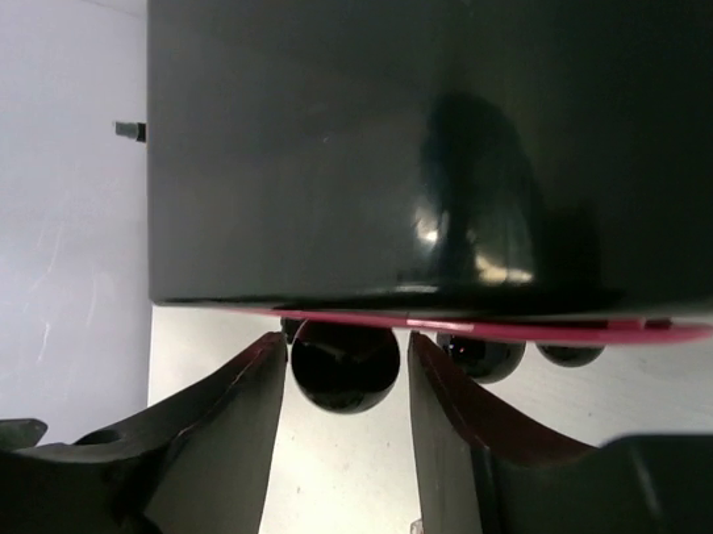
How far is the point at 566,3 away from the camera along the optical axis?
6.5 centimetres

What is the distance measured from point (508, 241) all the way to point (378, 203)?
2.4 cm

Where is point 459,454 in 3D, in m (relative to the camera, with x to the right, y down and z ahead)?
(0.013, 0.024, 0.065)

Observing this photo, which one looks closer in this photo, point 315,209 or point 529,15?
point 529,15

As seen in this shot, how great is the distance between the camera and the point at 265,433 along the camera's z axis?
0.109 metres

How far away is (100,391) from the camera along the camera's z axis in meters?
0.799

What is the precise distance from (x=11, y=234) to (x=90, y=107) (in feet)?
0.676

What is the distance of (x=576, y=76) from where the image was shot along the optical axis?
2.53 inches

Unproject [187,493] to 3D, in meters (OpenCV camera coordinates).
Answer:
(-0.022, 0.029, 0.065)

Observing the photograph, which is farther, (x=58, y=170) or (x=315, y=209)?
(x=58, y=170)

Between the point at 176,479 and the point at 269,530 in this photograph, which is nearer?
the point at 176,479

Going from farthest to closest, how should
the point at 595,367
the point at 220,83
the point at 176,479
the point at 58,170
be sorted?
the point at 58,170 → the point at 595,367 → the point at 220,83 → the point at 176,479

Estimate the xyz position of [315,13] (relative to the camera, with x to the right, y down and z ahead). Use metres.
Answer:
(-0.008, -0.047, 0.098)

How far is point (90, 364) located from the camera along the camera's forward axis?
785 millimetres

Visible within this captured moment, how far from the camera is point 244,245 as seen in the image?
12.1cm

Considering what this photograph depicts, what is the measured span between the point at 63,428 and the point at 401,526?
0.645 metres

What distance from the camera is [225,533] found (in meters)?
0.080

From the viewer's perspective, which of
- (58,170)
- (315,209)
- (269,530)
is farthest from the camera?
(58,170)

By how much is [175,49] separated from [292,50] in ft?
0.236

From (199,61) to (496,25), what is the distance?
10.0 cm

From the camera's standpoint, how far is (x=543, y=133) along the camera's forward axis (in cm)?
6.6

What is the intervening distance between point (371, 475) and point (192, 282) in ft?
0.898

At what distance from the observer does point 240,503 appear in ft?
0.292
